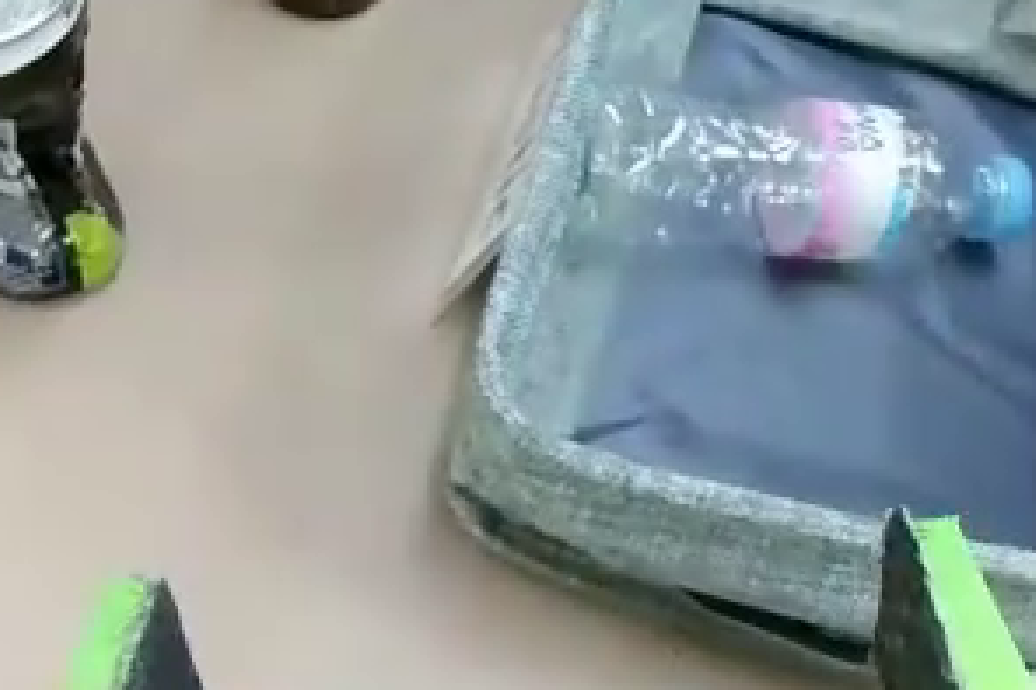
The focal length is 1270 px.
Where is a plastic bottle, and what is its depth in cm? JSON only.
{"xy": [824, 176], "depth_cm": 40.2}
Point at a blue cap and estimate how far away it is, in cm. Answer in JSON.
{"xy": [1006, 194], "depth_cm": 42.6}
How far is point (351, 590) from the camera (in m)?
0.359
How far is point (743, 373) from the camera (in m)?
0.412
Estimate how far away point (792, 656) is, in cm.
36.5
